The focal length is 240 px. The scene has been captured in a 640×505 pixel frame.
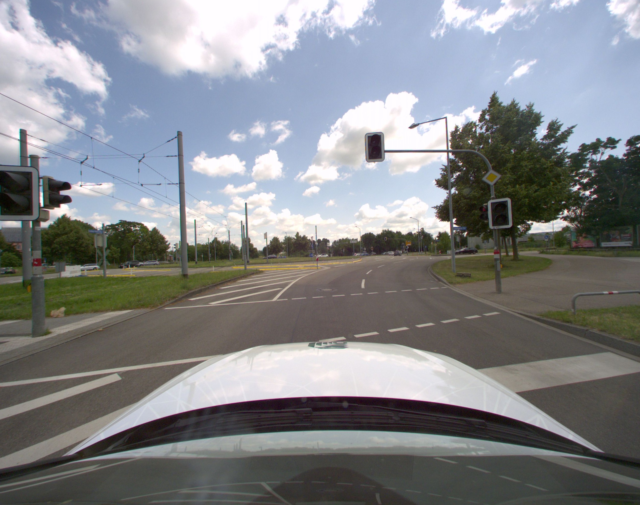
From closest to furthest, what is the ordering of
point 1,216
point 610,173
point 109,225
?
point 1,216 < point 610,173 < point 109,225

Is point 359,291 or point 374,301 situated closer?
point 374,301

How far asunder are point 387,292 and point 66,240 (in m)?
69.8

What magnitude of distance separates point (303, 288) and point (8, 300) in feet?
37.3

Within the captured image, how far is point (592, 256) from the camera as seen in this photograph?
78.4 feet

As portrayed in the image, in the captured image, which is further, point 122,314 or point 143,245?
point 143,245

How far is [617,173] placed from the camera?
1326 inches

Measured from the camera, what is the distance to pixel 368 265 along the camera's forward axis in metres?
24.3

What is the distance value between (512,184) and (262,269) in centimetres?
1919

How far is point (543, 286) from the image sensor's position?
866 cm

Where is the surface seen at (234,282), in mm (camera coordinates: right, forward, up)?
(-4533, 12136, -1596)

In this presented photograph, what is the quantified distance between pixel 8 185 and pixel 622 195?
53.1 metres

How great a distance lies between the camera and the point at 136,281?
589 inches

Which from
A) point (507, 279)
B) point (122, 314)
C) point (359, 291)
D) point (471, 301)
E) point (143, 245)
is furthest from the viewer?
point (143, 245)

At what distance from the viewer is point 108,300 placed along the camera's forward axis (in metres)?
7.90

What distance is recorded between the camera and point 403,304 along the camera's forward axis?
6746mm

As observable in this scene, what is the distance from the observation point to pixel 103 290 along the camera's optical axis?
37.5 feet

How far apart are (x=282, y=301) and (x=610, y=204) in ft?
171

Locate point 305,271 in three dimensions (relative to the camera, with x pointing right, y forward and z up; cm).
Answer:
(-149, 1846, -156)

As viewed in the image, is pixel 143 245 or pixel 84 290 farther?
pixel 143 245

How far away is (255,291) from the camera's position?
9409mm

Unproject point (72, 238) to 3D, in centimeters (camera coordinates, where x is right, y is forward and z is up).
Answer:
(-5321, 5057, 261)

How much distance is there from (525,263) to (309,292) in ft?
66.5
